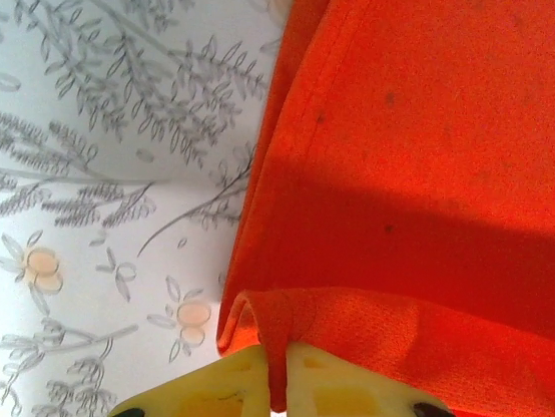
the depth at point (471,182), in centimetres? 15.2 cm.
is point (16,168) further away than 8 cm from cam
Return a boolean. True
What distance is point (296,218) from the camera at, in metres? 0.144 m.
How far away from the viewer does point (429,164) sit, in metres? 0.147 m.
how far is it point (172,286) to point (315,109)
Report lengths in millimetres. 83 mm.
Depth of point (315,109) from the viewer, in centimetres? 13.5 cm.
